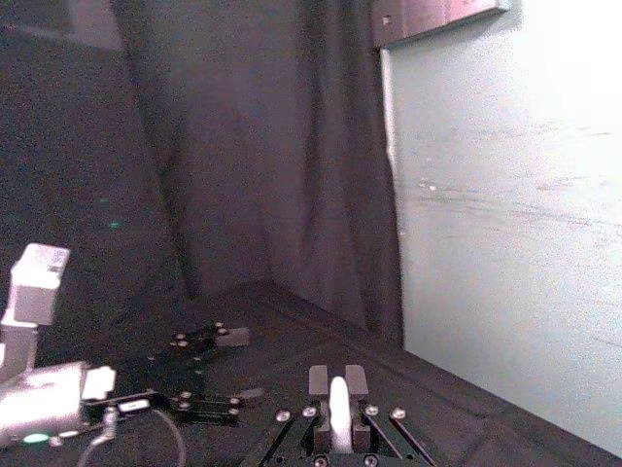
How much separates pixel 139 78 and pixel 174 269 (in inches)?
14.87

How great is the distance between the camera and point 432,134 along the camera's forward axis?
2.584 ft

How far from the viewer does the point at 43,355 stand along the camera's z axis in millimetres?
695

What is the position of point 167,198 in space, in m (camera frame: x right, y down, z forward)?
(-0.288, -0.071, 0.769)

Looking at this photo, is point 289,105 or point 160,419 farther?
point 289,105

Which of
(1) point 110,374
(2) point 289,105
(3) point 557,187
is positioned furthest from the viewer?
(2) point 289,105

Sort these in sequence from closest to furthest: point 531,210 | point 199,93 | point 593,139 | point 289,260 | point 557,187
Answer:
point 593,139
point 557,187
point 531,210
point 199,93
point 289,260

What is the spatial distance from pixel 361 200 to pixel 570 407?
22.25 inches

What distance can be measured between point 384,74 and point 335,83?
0.359 ft

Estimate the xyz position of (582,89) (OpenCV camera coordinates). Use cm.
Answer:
(40.5, -21.5, 56.5)

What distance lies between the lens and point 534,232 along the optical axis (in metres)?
0.67

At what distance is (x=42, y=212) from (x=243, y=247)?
0.39 meters

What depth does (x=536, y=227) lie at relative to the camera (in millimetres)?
663

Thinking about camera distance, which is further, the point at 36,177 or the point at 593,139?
the point at 36,177

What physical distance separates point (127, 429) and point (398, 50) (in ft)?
2.70

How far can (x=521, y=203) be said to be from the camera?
67.5cm

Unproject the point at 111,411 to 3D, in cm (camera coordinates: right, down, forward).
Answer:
(-17.4, 15.4, 33.1)

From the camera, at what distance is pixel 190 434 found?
0.45 metres

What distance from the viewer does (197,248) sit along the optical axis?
82.6 centimetres

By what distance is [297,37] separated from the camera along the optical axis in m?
0.78

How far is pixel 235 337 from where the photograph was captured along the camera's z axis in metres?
0.41

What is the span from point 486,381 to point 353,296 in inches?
13.61

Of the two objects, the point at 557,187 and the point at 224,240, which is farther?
the point at 224,240
